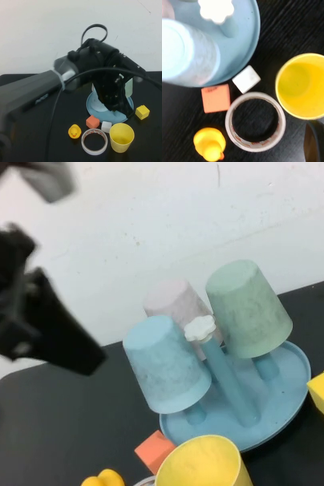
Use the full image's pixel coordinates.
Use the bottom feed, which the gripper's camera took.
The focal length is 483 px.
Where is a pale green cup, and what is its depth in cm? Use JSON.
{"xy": [249, 308], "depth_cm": 46.9}
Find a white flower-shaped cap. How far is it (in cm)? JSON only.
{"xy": [200, 329], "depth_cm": 43.7}
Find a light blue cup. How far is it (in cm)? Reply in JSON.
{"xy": [166, 366], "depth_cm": 46.1}
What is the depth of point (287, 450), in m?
0.48
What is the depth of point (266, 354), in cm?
52.9
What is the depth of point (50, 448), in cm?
67.0
